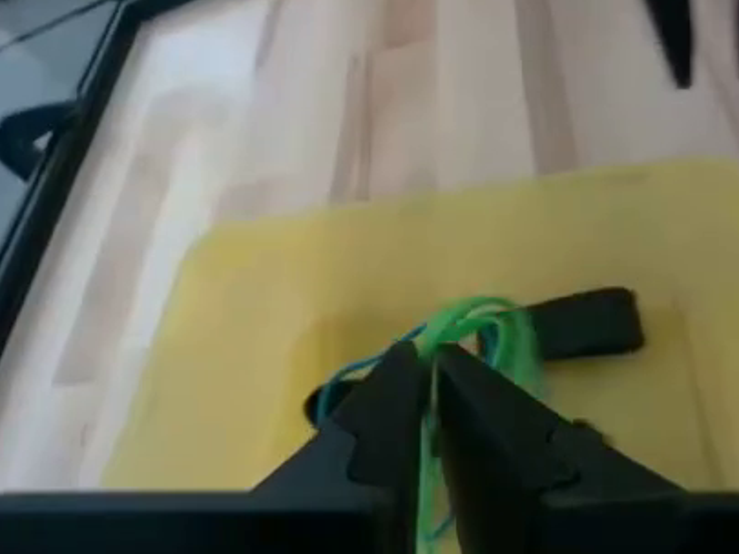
<question>Which one's further back, the spot at pixel (283, 10) or the spot at pixel (484, 41)?
(a) the spot at pixel (484, 41) (b) the spot at pixel (283, 10)</question>
<answer>(b)</answer>
<question>Estimate how far from the lens the spot at pixel (137, 195) is.
(a) 37.5 centimeters (b) 19.0 centimeters</question>
<answer>(a)</answer>
<question>Tell me which of the spot at pixel (548, 113) and the spot at pixel (666, 183) sits nearer to the lens.
(a) the spot at pixel (666, 183) (b) the spot at pixel (548, 113)</question>
<answer>(a)</answer>
<question>Compute the depth of the spot at pixel (274, 283) in camera coordinates.
(a) 23.8 centimeters (b) 42.5 centimeters (c) 75.9 centimeters (d) 13.3 centimeters</question>
<answer>(a)</answer>
<question>If you measured straight from the spot at pixel (548, 113) to the spot at pixel (666, 183) with a ruler, what would you get?
(a) 2.4 centimeters (b) 6.6 centimeters (c) 4.0 centimeters</question>
<answer>(b)</answer>
<question>How far back from the lens is the spot at pixel (730, 159)?
(a) 21.9 centimeters (b) 11.5 centimeters</question>
<answer>(a)</answer>
